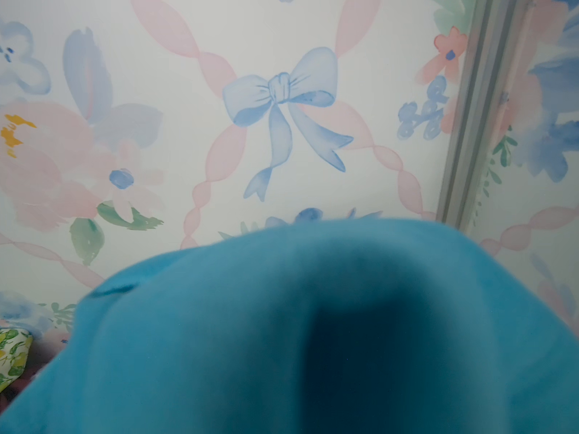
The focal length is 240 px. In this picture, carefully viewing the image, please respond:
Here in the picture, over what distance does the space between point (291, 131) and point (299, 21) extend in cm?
11.1

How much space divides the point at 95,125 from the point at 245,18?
215 mm

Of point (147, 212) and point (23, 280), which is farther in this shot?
point (23, 280)

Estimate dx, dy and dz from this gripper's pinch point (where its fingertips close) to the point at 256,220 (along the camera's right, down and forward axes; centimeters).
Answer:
(-5.3, -4.5, 29.5)

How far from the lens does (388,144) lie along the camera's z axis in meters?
0.346

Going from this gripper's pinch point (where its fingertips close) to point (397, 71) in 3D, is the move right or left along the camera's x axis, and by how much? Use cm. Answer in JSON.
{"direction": "right", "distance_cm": 13.3}

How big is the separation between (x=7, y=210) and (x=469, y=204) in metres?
0.667

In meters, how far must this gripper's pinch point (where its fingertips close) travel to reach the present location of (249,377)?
0.024

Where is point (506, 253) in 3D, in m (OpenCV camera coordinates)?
(0.298, 0.047, 0.332)

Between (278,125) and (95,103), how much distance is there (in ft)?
0.706

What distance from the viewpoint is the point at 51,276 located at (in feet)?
1.319

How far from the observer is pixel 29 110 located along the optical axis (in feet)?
0.928

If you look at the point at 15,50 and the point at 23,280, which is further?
the point at 23,280

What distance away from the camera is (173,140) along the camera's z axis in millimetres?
316

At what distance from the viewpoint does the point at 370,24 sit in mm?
271

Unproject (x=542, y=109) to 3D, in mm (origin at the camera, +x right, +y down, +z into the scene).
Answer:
(264, -105, 253)

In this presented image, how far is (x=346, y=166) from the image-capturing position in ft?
1.172

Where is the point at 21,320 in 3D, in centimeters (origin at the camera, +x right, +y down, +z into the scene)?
(-48.6, 17.7, 44.2)

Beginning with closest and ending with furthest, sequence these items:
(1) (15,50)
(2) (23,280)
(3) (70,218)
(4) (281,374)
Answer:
(4) (281,374) < (1) (15,50) < (3) (70,218) < (2) (23,280)

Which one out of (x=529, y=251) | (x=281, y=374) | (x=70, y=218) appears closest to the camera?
(x=281, y=374)

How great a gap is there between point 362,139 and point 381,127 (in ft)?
0.095

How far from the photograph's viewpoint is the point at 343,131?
33.0 cm

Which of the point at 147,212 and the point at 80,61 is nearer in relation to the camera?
the point at 80,61

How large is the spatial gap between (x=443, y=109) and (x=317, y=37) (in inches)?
7.55

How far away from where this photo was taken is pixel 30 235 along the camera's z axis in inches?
14.21

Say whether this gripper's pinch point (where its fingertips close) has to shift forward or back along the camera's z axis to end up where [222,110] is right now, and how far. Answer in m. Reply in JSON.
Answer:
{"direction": "forward", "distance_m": 0.209}

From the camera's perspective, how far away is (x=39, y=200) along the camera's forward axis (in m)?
0.337
